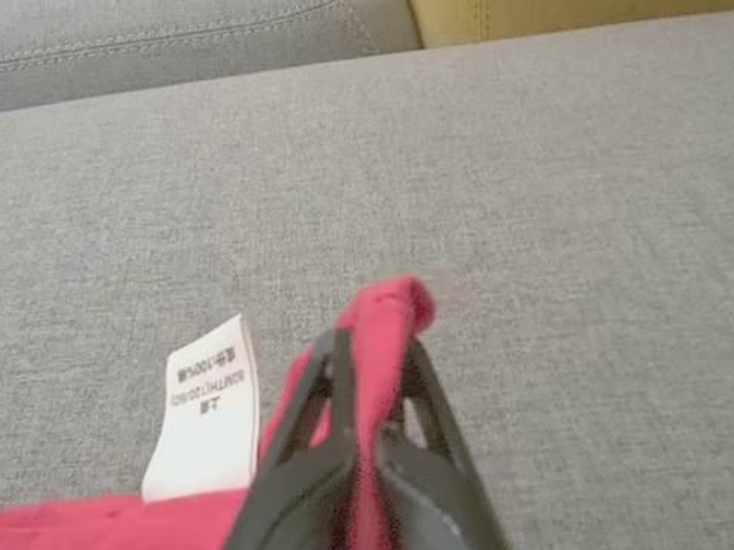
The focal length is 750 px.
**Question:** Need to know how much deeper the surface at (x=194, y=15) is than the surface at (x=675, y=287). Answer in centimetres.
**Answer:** 29 cm

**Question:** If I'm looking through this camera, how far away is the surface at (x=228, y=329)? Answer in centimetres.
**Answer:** 20 cm

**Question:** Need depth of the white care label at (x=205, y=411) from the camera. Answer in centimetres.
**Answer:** 18 cm

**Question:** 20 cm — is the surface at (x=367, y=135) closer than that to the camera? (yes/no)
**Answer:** no

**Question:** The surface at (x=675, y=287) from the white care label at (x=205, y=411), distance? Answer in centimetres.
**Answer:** 13 cm

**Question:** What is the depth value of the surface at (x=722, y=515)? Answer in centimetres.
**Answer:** 15 cm

